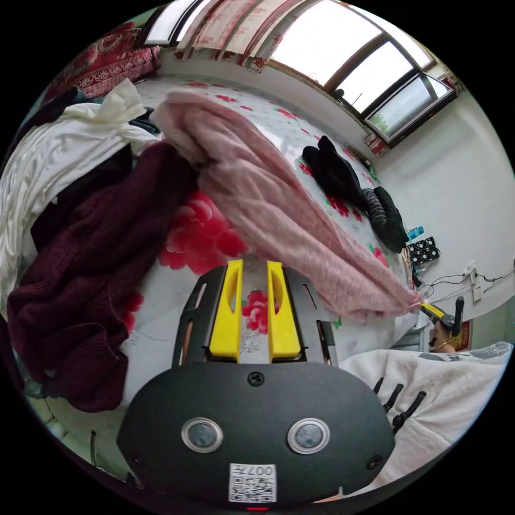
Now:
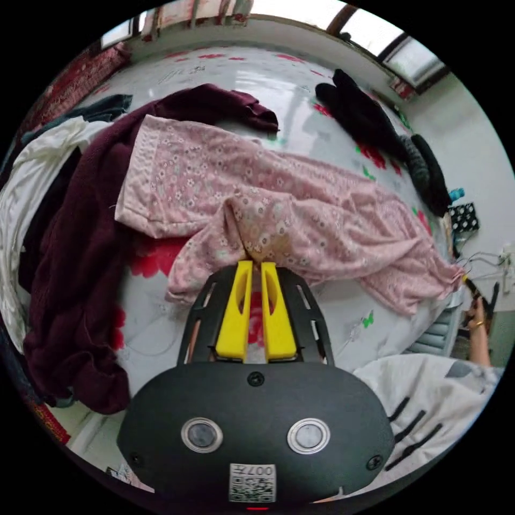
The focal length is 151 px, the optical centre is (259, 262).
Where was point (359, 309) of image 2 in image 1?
[330, 313]
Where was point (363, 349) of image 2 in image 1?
[337, 347]
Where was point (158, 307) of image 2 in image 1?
[181, 295]
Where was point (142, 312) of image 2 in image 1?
[164, 298]
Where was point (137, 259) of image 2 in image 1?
[167, 255]
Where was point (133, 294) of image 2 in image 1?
[158, 282]
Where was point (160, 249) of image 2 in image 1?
[189, 251]
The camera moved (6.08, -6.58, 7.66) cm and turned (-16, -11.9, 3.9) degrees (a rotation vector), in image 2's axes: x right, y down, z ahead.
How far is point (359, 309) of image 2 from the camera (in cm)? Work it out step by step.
Match in image 1: (330, 313)
Lens distortion: too large to triangulate
Estimated depth ≈ 23.3 cm
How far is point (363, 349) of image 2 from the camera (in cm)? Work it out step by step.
Match in image 1: (337, 347)
Lens distortion: too large to triangulate
Estimated depth ≈ 23.0 cm
